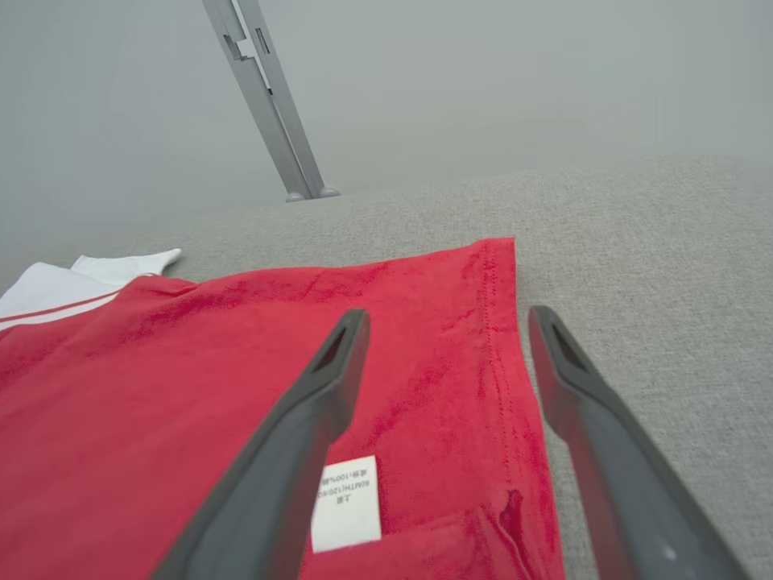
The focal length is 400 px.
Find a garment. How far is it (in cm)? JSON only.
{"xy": [200, 386], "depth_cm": 21.5}
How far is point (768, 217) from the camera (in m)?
0.27
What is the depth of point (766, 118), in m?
0.64
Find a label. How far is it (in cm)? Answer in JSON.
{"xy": [345, 503], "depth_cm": 15.4}
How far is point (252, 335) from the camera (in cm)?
23.7
